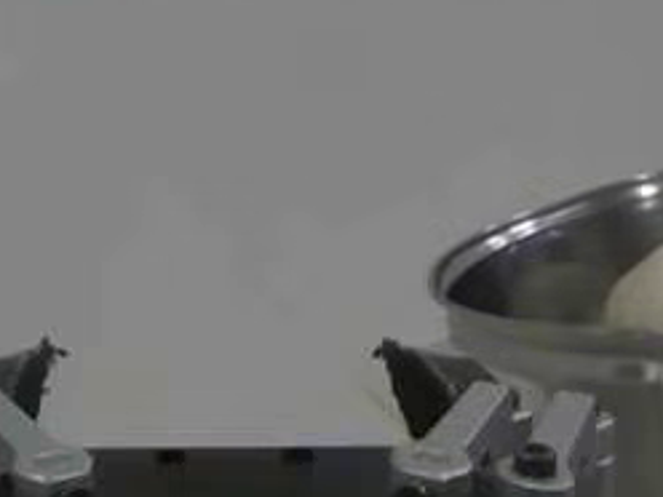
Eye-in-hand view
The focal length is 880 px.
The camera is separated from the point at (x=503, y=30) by 67.2 cm.
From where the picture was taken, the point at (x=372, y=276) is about 68.6 cm away.
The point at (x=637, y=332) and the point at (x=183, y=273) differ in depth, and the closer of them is the point at (x=637, y=332).
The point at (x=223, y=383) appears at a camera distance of 67.5 cm.
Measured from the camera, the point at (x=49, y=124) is 61.3 cm away.
